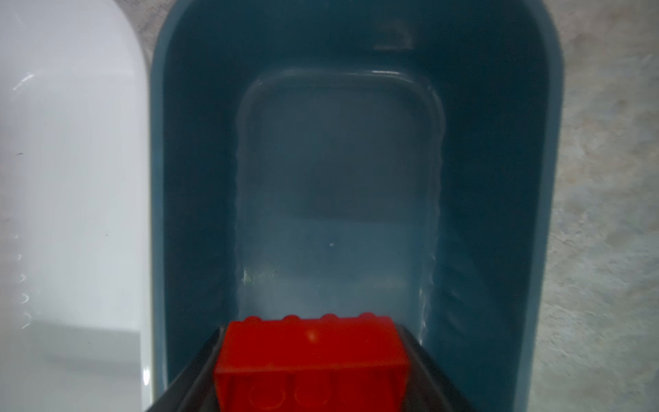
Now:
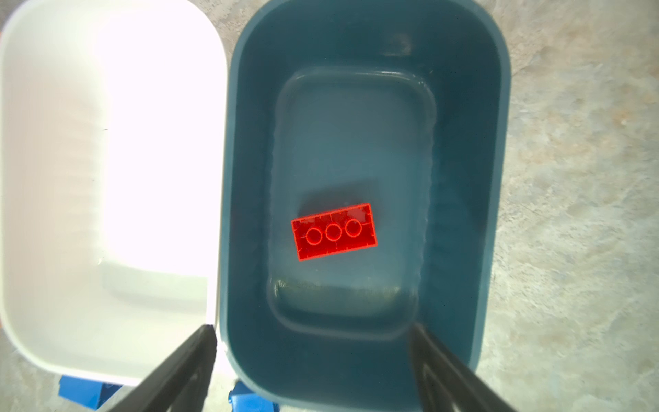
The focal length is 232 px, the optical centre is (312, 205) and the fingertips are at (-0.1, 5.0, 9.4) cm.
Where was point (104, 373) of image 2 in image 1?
out of view
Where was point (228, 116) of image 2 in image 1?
[152, 152]
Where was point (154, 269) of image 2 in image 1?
[97, 327]
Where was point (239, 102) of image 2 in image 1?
[168, 125]
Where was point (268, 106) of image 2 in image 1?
[226, 121]
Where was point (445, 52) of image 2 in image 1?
[461, 45]
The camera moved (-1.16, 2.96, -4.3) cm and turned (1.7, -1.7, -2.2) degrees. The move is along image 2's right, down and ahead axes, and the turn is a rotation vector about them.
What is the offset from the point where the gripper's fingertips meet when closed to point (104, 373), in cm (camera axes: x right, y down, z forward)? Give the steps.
Same point in image 1: out of view, so can't triangulate
Depth ~ 16.3 cm
Right of the camera ~ -14.6 cm
Down from the camera ~ 11.1 cm
From the fingertips = (right, down, depth) - fingertips = (-14.6, 11.1, 16.3) - (-0.1, 5.0, 9.4) = (-14.5, 6.1, 6.9) cm
Between the fingers? no
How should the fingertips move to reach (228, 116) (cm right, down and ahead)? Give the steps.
Same point in image 1: (152, 152)
Lens distortion: small
With the camera's turn undone = (152, 152) rotated by (-1.7, 1.7, 2.2) degrees = (165, 154)
Disparity in x = 165 - 228 = -63 px
Pixels from centre = 165 - 312 = -147 px
Depth = (focal length * move right - pixels from centre * move ahead) / disparity = (232 * (-1.16) - (-147) * (-4.3)) / (-63) = (-269.12 - 632.1) / (-63) = -901.22 / (-63) = 14.3 cm
Right of the camera ~ -5.2 cm
Down from the camera ~ -5.1 cm
From the fingertips = (right, down, depth) - fingertips = (-5.2, -5.1, 14.3) - (-0.1, 5.0, 9.4) = (-5.1, -10.1, 4.9) cm
Between the fingers? no
